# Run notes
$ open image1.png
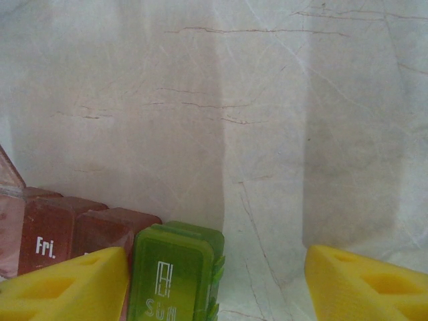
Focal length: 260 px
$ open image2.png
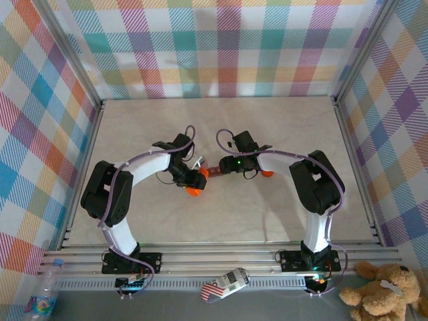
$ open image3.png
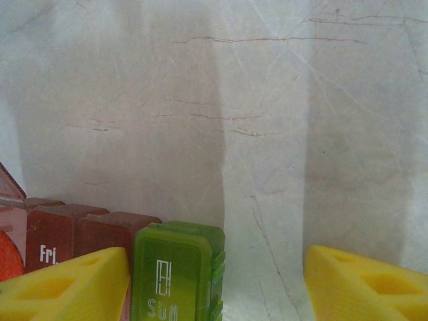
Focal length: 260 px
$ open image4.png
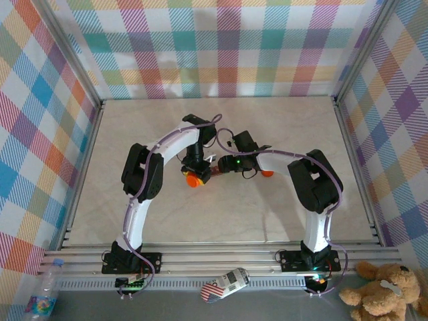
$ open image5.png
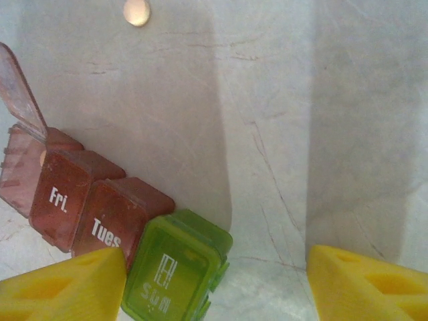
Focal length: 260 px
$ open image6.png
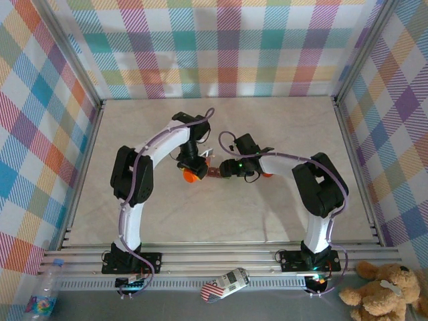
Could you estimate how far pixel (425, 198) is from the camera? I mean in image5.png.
~7.9 centimetres
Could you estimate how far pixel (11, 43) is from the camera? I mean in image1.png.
~14.7 centimetres
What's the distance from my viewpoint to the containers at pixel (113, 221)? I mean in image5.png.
~9.6 centimetres
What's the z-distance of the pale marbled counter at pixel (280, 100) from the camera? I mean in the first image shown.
~9.9 centimetres
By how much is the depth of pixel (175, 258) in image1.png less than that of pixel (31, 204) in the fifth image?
3.4 centimetres
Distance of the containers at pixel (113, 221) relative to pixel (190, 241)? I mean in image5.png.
~3.2 centimetres
